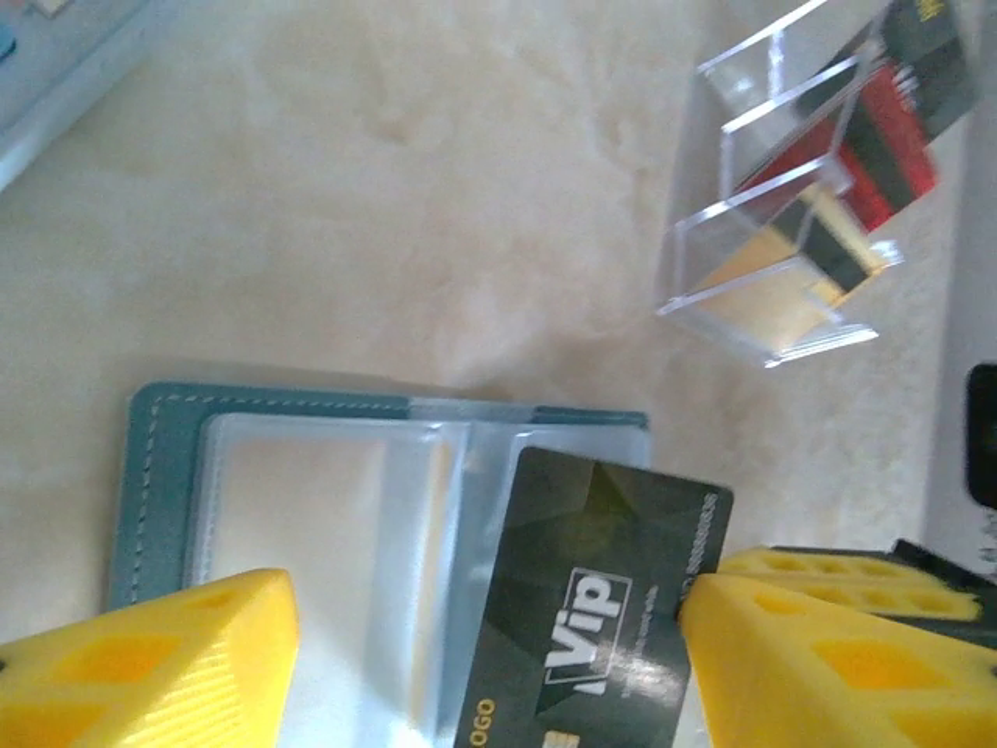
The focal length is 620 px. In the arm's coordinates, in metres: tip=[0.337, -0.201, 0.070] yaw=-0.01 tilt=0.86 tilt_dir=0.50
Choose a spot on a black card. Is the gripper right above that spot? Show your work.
Black card: pixel (608, 544)
Spot straight below the gripper: (323, 528)
Gap right in the image ≈ 0.054 m
Gap up in the image ≈ -0.008 m
Image right, in the arm's axes = (cos(yaw), sin(yaw)) = (cos(-0.01), sin(-0.01)) = (1.000, -0.010)
Image up, in the arm's axes = (-sin(yaw), cos(yaw)) = (0.010, 1.000)
Move = gap right × image right + gap up × image up = 0.054 × (1.000, -0.010) + (-0.008) × (0.010, 1.000) = (0.054, -0.009) m
Goal = tip + move = (0.337, -0.201) + (0.054, -0.009) = (0.391, -0.210) m
Length of the move = √(0.054² + (-0.009)²) = 0.055 m
Lined up (within 0.02 m)? 0.055 ≥ 0.02, so no
